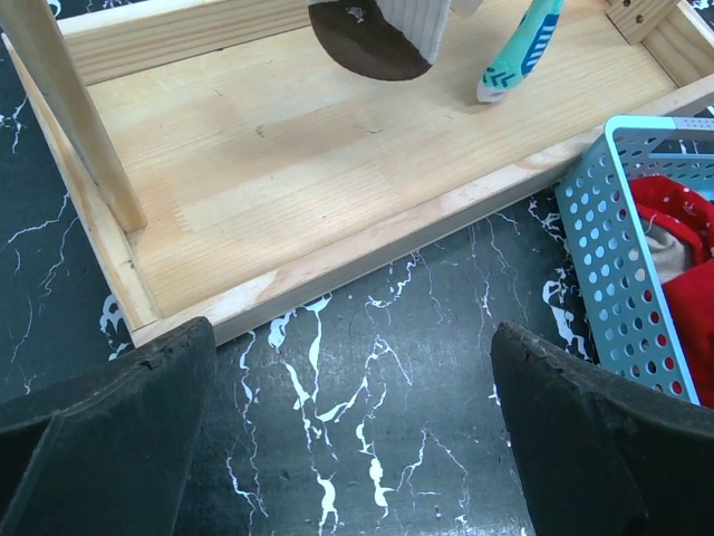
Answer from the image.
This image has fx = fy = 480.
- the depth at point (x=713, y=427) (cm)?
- 6.8 cm
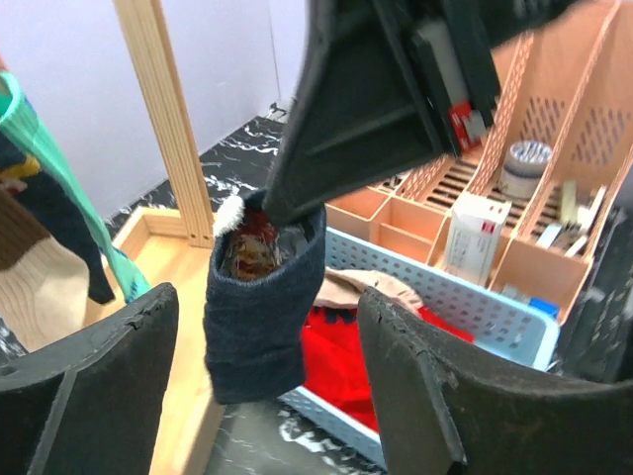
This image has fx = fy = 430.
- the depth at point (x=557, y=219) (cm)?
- 66.3 cm
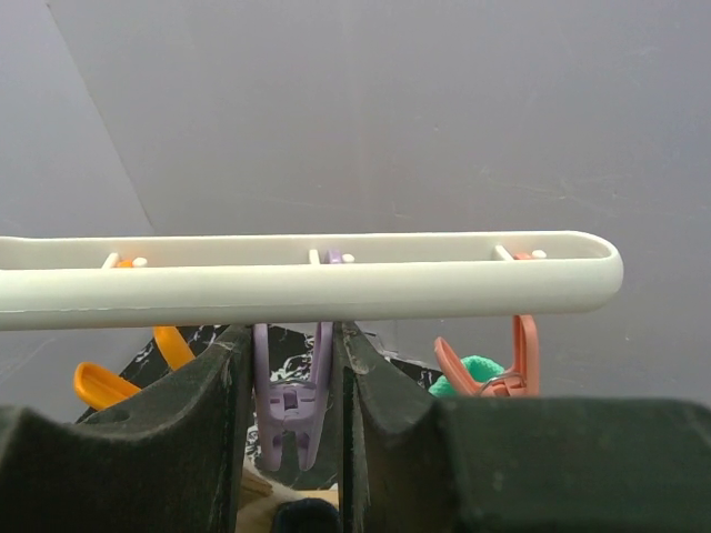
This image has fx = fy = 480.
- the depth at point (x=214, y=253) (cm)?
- 13.6 cm
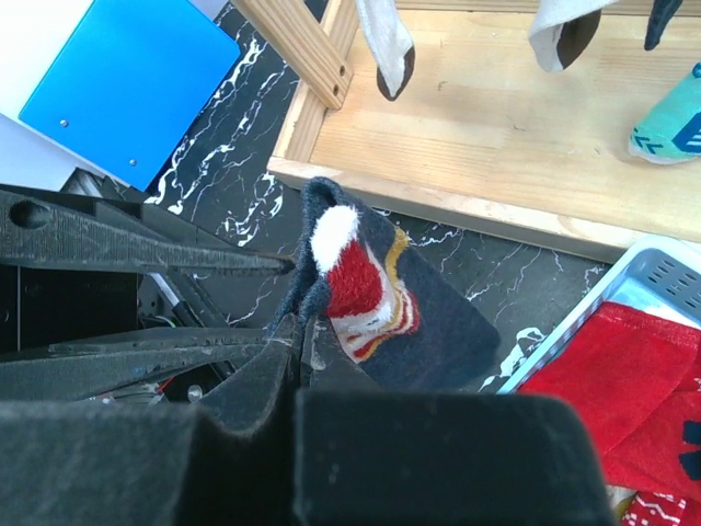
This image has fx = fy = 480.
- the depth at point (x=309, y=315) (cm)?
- 13.5 cm
